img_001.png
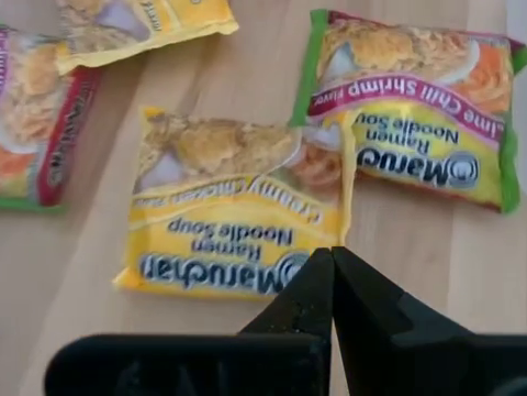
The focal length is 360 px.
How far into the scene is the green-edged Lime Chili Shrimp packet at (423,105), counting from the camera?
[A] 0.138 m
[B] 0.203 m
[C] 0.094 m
B
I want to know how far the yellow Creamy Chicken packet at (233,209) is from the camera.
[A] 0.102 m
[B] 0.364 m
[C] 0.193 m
C
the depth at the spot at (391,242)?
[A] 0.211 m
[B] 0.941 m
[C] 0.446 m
A
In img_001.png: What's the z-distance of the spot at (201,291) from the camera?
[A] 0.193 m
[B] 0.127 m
A
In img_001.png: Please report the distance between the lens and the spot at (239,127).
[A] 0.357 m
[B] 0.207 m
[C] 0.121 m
B
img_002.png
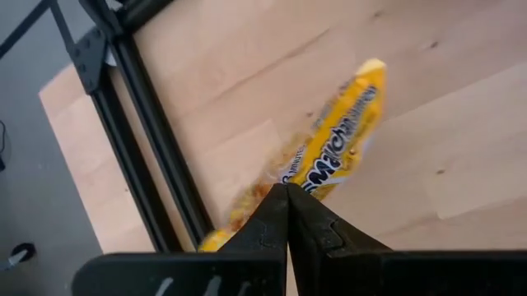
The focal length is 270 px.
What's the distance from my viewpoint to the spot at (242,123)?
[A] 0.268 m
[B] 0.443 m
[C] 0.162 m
A
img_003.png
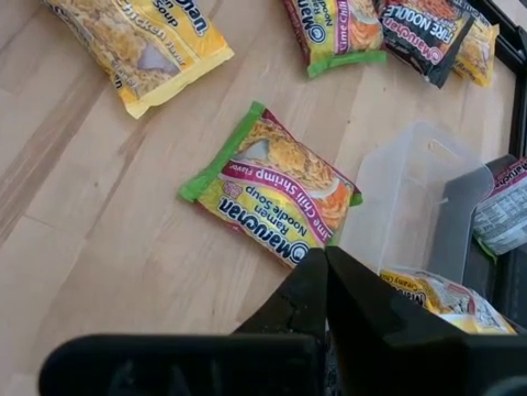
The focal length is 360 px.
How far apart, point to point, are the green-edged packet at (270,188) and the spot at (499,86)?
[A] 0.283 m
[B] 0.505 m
B
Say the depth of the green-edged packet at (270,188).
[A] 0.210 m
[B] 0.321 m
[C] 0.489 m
B
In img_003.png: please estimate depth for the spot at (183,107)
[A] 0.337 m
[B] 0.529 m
A
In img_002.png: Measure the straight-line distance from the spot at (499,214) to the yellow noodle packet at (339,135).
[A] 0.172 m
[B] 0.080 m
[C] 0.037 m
A
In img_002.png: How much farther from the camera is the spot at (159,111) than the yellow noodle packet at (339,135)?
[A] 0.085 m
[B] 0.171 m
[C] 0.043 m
B
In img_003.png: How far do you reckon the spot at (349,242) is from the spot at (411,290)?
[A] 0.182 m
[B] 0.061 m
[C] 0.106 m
C
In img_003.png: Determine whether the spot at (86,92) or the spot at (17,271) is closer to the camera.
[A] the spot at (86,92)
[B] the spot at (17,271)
B
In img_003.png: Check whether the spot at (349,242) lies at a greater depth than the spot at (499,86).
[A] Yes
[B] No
B
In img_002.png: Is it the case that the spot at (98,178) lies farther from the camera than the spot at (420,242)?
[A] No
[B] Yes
B
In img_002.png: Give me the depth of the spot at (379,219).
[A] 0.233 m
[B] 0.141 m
A
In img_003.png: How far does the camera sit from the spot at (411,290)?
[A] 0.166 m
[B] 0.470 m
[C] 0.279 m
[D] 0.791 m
C
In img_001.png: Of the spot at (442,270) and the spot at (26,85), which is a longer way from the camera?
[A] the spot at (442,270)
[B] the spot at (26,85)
B
